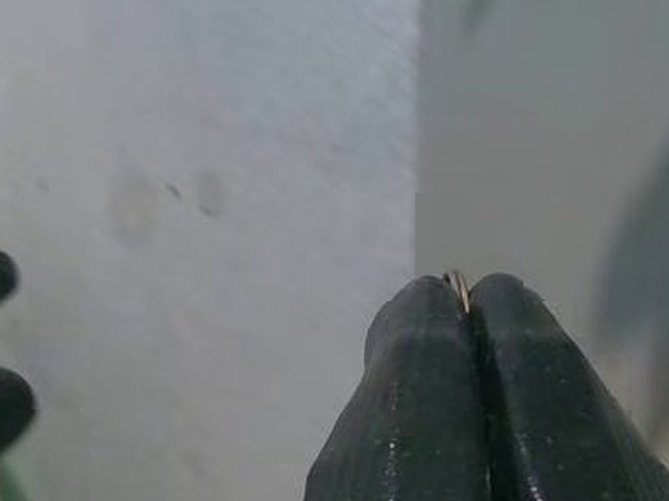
Question: hey which is further back, the spot at pixel column 424, row 92 or the spot at pixel column 222, row 400
Answer: The spot at pixel column 222, row 400.

Question: How much is the distance from the spot at pixel column 116, row 0 to the spot at pixel column 156, row 325?
Answer: 18.7 cm.

Question: which of the spot at pixel column 116, row 0 and the spot at pixel column 410, row 332 does the camera see from farther away
Answer: The spot at pixel column 116, row 0.

Question: How far away from the viewer does the spot at pixel column 143, row 329 sit?
Answer: 46.1 cm.

Question: In this picture, how far from the camera is the spot at pixel column 199, row 335?
Answer: 39.0 cm.

Question: Estimate depth: the spot at pixel column 156, row 325.
Answer: 43.9 cm.

